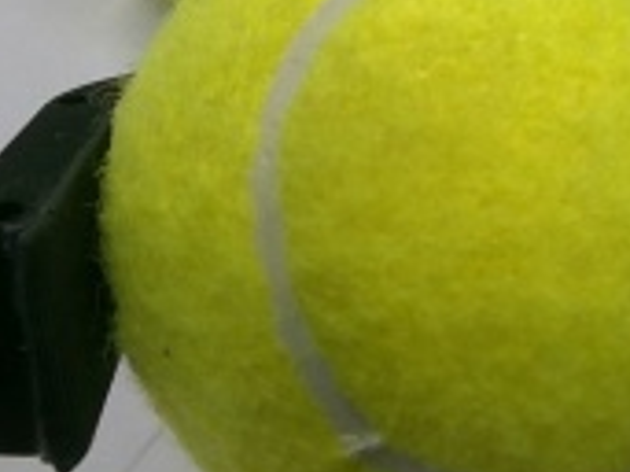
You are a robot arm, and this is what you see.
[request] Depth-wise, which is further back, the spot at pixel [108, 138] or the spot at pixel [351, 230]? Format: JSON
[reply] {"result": "spot at pixel [108, 138]"}
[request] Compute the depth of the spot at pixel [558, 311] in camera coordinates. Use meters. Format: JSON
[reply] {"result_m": 0.065}
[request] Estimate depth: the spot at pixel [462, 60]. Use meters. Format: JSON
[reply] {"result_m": 0.066}
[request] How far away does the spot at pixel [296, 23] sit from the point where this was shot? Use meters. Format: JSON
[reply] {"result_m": 0.070}
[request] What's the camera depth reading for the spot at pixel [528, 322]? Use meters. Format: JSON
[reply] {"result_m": 0.065}
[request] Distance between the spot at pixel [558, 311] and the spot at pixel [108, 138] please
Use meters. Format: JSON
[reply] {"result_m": 0.056}
